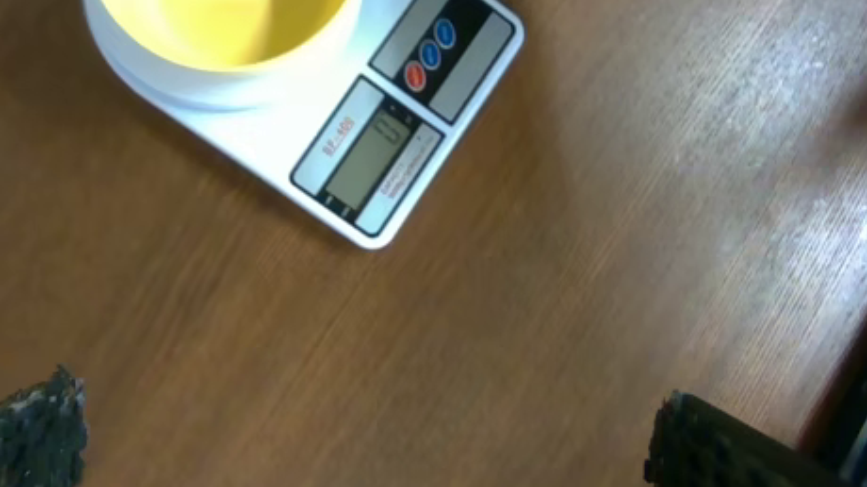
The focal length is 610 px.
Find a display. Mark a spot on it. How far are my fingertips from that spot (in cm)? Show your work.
Where the fingertips would meet: pixel (372, 422), depth: about 9.5 cm
Display: pixel (383, 138), depth: about 32.0 cm
Forward = object depth - fingertip depth = 32.0 - 9.5 = 22.5 cm
Right of the fingertips: about 0.4 cm
Down from the fingertips: about -6.8 cm
Straight-line distance = sqrt(forward^2 + right^2 + down^2) = sqrt(22.5^2 + 0.4^2 + (-6.8)^2) = 23.5 cm
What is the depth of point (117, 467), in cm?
31.2
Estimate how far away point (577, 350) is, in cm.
33.2
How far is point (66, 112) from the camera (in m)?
0.333
